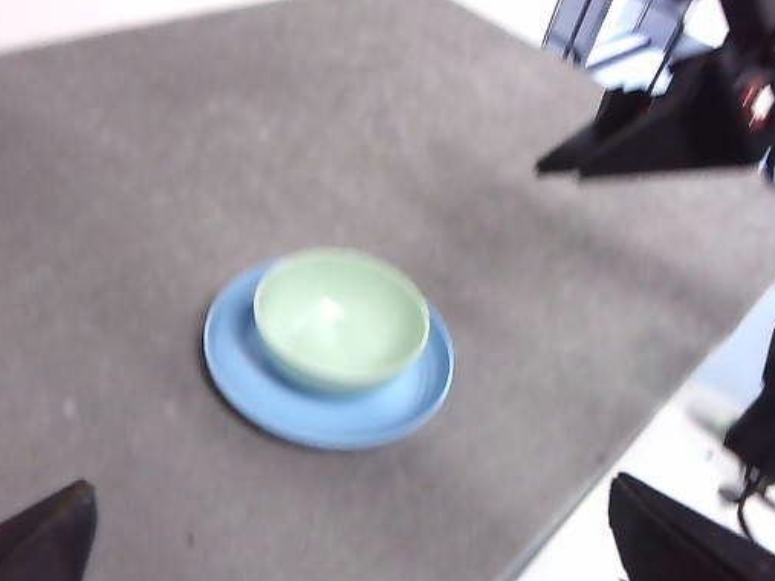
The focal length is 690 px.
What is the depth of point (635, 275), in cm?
72.6
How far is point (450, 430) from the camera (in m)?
0.545
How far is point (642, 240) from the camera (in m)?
0.771
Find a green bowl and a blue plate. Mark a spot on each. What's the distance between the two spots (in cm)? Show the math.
Green bowl: pixel (341, 320), depth ≈ 58.7 cm
Blue plate: pixel (372, 419), depth ≈ 52.7 cm
Difference in the image plane ≈ 8.0 cm
Depth difference = 58.7 - 52.7 = 6.0 cm
Distance = sqrt(difference in the image plane^2 + depth difference^2) = sqrt(8.0^2 + 6.0^2) = 10.0 cm
